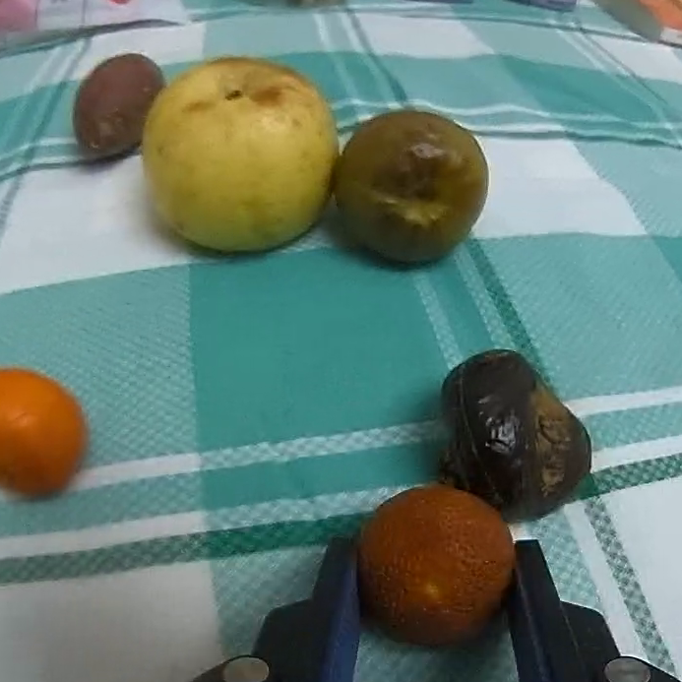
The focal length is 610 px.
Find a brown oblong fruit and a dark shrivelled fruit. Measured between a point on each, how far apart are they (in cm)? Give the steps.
Brown oblong fruit: pixel (435, 551), depth ≈ 10.8 cm
Dark shrivelled fruit: pixel (517, 449), depth ≈ 12.6 cm
Gap in the image plane ≈ 2.4 cm
Depth gap = 12.6 - 10.8 = 1.8 cm
Total distance = √(gap in the image plane² + depth gap²) = √(2.4² + 1.8²) = 3.0 cm
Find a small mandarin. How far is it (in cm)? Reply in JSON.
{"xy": [25, 431], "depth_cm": 11.0}
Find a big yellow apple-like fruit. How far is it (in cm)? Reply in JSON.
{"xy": [238, 134], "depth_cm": 15.4}
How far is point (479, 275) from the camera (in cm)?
19.3
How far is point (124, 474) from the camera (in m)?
0.13
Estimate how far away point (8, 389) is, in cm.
11.0
